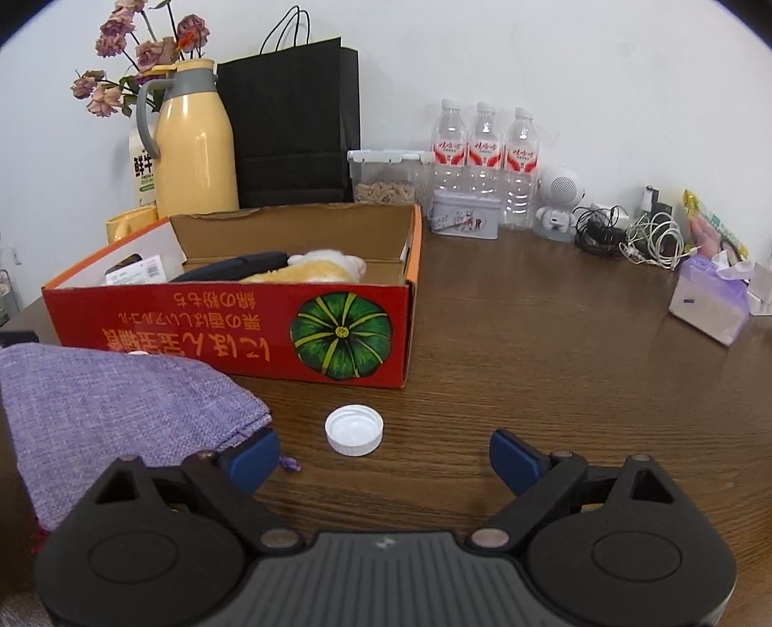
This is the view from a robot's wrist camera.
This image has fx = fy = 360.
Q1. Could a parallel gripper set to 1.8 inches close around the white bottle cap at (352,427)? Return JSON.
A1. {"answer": true}

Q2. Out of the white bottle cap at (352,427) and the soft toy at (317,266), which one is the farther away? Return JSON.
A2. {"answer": "soft toy"}

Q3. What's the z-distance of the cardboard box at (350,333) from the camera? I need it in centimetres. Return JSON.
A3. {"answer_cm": 20.2}

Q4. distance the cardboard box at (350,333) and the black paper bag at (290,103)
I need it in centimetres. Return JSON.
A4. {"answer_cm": 49.8}

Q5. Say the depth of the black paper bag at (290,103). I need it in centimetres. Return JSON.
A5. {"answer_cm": 47.4}

